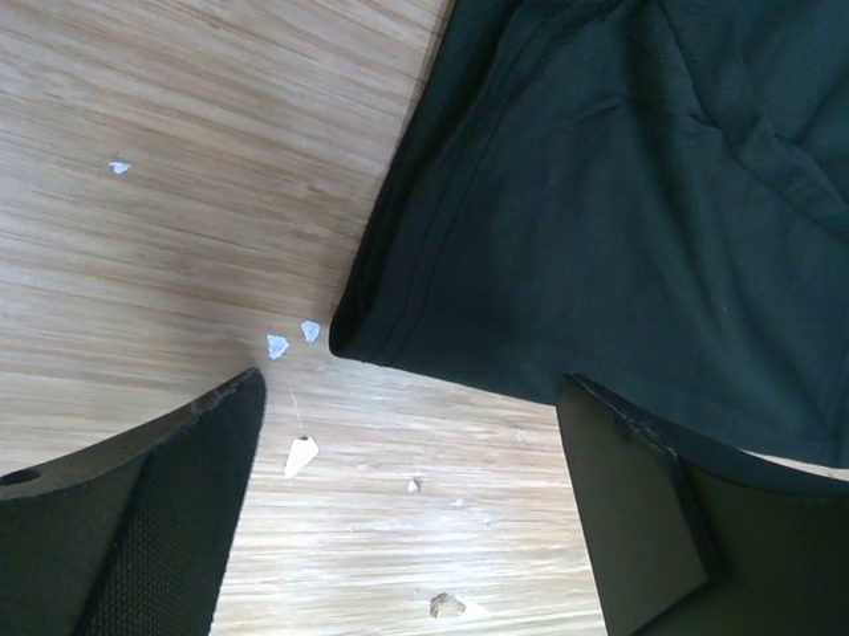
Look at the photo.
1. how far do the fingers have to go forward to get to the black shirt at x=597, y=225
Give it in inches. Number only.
2.0
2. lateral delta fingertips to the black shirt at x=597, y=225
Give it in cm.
6.0 right
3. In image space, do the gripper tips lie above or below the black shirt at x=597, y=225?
below
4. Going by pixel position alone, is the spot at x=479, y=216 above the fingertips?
yes
